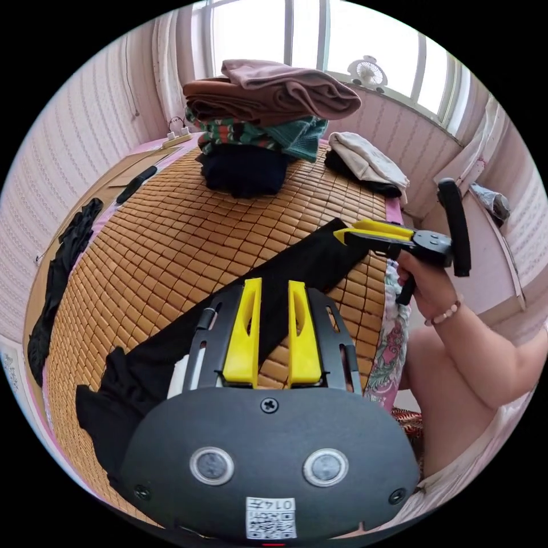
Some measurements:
<question>Please report the distance between the lens and the spot at pixel (262, 192). Round it.</question>
<answer>about 37 centimeters</answer>
<question>the depth at the spot at pixel (334, 242)? Round it.</question>
<answer>about 30 centimeters</answer>
<question>Tell me the distance from the camera to the spot at pixel (224, 161). Round it.</question>
<answer>about 34 centimeters</answer>
